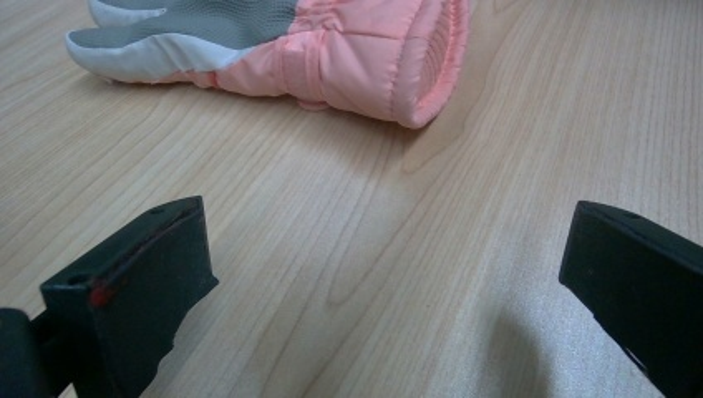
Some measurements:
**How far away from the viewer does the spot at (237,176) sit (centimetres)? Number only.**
15.0

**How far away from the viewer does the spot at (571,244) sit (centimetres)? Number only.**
8.5

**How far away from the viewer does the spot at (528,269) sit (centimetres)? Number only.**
11.7

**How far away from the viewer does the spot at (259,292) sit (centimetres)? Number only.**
11.9

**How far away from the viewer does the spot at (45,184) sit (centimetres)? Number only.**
15.6

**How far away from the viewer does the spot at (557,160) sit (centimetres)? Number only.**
14.1

